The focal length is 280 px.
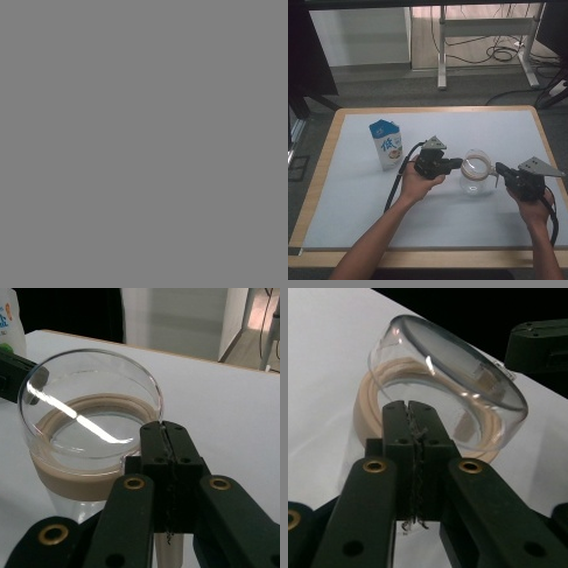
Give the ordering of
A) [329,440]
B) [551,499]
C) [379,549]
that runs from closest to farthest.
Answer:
[379,549], [329,440], [551,499]

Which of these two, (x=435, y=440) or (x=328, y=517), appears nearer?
(x=328, y=517)

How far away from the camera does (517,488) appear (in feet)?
0.869

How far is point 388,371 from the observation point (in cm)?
14.5

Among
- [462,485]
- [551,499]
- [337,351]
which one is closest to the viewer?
[462,485]

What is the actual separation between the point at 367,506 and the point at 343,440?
6.96 inches

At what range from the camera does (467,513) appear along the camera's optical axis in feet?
0.214

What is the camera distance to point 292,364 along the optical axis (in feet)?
0.861

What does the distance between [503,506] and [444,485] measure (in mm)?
21

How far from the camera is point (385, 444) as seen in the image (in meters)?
0.084

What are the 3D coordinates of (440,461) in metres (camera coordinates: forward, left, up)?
(0.088, -0.004, -0.010)

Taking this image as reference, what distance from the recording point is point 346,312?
0.352 m

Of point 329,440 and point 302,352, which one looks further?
point 302,352

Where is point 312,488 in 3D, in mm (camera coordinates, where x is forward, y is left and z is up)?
(193, 85, -44)

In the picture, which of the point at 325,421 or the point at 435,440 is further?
the point at 325,421

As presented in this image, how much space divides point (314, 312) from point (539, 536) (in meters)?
0.360

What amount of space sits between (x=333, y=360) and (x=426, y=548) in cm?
20.8

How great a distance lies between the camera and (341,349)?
30.1 cm

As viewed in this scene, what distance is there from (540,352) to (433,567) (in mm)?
153

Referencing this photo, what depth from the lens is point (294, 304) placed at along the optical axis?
330mm

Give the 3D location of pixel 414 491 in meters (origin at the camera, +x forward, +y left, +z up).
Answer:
(0.087, 0.005, -0.020)

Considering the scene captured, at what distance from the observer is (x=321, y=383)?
0.853 feet

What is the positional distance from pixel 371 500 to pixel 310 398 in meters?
0.209
